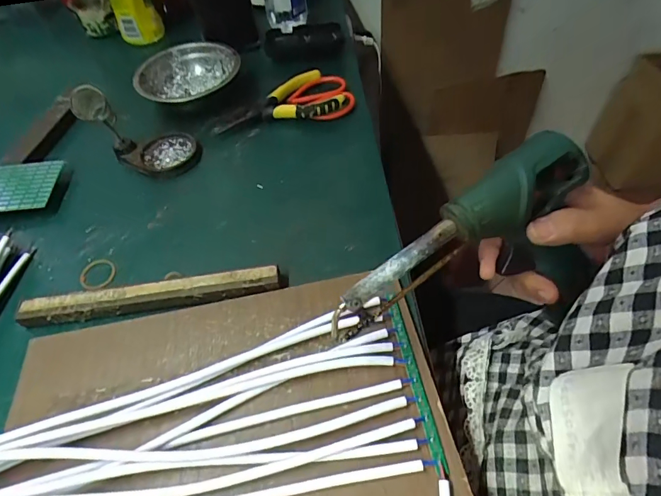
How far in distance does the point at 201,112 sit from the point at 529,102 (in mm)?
684

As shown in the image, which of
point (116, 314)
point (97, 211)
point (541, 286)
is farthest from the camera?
point (97, 211)

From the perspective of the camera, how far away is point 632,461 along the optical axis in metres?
0.16

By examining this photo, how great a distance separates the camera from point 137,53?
630mm

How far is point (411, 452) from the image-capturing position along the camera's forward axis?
0.856 ft

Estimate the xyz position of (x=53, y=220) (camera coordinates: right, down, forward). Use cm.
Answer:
(-27.8, -2.7, 41.7)

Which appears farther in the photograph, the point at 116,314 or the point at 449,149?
the point at 449,149

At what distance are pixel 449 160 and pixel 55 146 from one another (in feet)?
2.44

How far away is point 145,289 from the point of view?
0.34 m

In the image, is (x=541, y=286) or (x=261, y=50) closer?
(x=541, y=286)

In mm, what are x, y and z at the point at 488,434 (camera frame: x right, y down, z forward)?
(119, 141, 315)

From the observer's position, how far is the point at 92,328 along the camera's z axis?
33.7 cm

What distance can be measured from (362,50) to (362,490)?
572mm

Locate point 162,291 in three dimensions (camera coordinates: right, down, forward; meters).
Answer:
(-0.138, 0.036, 0.342)

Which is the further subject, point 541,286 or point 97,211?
point 97,211

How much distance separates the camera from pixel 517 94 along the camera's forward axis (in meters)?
0.81

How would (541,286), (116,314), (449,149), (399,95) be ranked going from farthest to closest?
(449,149) > (399,95) > (116,314) > (541,286)

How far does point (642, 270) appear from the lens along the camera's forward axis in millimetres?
204

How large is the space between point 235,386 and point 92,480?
97 millimetres

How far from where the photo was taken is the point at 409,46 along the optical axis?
2.023 ft

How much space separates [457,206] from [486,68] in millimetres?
627

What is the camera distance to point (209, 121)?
19.24 inches

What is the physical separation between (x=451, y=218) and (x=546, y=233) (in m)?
0.06
